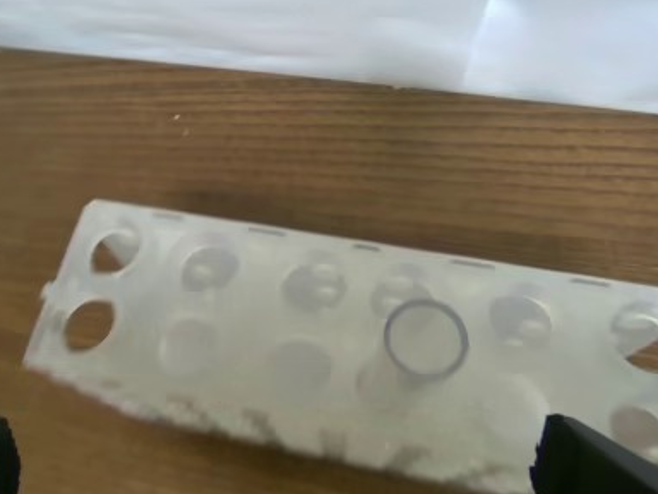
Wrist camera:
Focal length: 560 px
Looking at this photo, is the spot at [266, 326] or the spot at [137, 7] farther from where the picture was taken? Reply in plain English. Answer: The spot at [137, 7] is farther.
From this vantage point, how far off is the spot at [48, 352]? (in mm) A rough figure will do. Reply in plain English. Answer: The depth is 154 mm.
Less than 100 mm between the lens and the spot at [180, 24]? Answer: no
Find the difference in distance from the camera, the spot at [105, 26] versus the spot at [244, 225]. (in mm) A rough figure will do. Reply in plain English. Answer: by 148 mm
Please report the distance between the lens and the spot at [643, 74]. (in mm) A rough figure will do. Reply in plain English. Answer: I'd say 282 mm.
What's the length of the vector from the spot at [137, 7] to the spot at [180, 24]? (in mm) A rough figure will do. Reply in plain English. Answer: About 24 mm, straight-line.
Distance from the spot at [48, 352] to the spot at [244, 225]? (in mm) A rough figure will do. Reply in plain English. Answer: It's about 68 mm.
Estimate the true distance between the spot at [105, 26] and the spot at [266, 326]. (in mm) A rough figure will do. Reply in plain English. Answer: Around 239 mm, point to point.
